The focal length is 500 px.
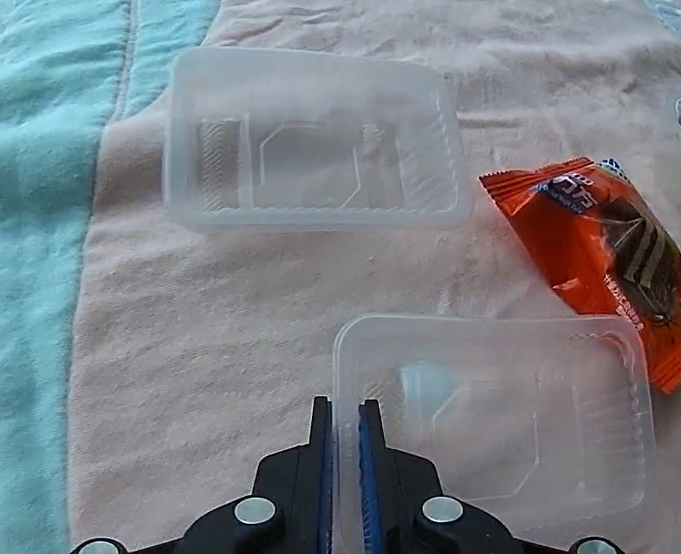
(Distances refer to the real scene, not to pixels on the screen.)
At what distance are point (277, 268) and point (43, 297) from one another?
7.2 cm

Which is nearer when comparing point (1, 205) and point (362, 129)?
point (1, 205)

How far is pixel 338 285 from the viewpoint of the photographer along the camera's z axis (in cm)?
15.2

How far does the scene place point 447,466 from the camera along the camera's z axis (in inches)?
5.26

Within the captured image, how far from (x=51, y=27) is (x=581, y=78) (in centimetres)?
26.9

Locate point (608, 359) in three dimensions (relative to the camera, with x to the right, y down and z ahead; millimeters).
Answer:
(95, 29, 158)

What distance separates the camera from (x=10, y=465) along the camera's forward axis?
107 mm

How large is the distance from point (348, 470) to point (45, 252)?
11.0 centimetres

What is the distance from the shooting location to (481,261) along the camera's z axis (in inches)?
6.61

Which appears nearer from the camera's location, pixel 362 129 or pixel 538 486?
pixel 538 486

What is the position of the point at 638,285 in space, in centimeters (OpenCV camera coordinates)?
(9.9, 0.2, 14.6)

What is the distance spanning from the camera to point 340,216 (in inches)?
6.32

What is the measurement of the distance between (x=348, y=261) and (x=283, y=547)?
0.322 ft

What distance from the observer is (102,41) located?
178 mm

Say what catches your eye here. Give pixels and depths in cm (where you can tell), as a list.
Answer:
- orange foil snack wrapper (610, 258): 14.8 cm
- clear plastic tray (491, 411)

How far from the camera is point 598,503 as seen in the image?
136 millimetres

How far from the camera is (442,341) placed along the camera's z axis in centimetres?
14.9

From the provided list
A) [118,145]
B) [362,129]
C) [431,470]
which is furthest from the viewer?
[362,129]
